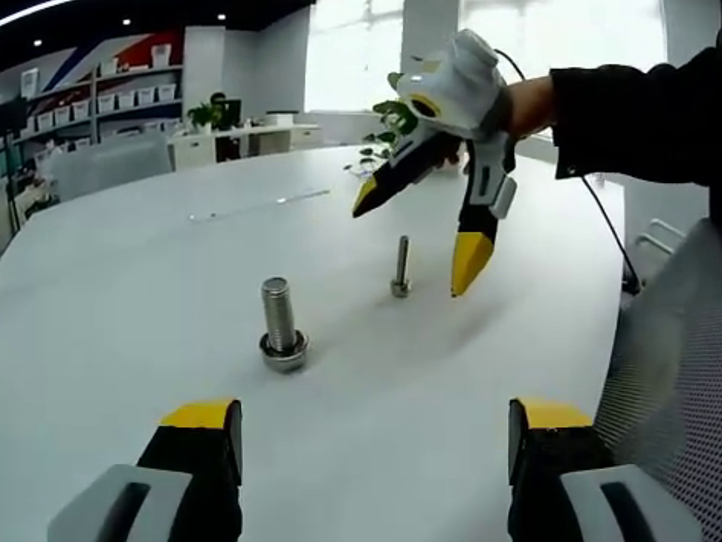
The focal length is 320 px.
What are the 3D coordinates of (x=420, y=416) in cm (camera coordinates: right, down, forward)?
(3.9, 9.6, 19.6)

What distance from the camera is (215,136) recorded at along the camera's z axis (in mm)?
2747

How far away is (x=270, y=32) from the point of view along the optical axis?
451.8 centimetres

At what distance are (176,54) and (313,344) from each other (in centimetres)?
623.6

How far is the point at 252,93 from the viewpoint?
5.34m

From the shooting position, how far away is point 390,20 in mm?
2838

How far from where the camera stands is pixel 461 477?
0.504 ft

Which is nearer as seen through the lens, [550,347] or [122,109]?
[550,347]

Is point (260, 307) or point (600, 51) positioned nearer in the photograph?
point (260, 307)

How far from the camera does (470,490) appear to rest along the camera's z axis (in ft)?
0.47

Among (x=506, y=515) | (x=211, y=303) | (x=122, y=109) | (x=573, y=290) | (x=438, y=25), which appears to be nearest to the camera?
(x=506, y=515)

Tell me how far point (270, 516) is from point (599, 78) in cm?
39.6

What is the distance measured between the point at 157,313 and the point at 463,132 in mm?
324

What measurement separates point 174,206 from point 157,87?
5.53 m

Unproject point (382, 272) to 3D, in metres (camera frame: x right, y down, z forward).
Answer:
(0.024, 0.002, 0.367)

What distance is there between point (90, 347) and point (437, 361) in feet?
1.01

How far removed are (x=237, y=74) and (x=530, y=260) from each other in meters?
6.38

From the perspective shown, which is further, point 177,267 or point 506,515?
point 177,267

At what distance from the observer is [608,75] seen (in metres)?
0.18

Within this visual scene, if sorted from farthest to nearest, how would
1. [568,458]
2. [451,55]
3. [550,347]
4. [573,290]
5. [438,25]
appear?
[438,25] → [573,290] → [550,347] → [451,55] → [568,458]

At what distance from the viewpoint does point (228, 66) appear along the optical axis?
4767 millimetres

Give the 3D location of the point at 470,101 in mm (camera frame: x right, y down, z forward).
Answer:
(80, -123, 203)

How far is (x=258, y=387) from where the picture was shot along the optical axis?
21.1 centimetres
